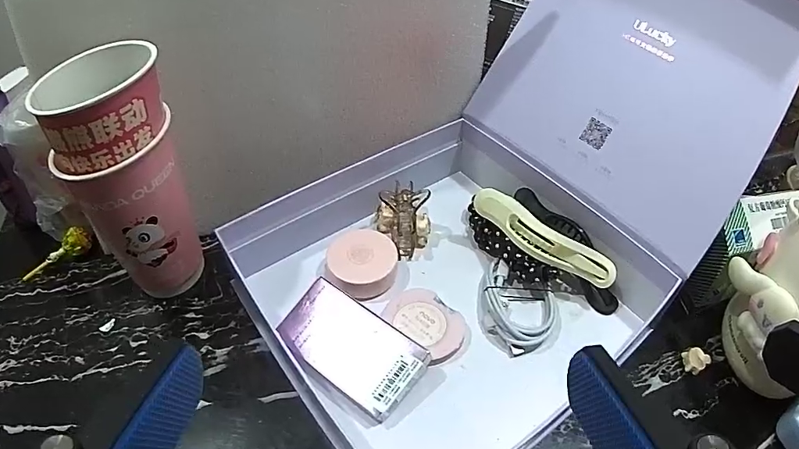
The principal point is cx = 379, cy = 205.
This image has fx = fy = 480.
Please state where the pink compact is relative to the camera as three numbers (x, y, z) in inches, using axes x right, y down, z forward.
[1.3, 2.9, 11.9]
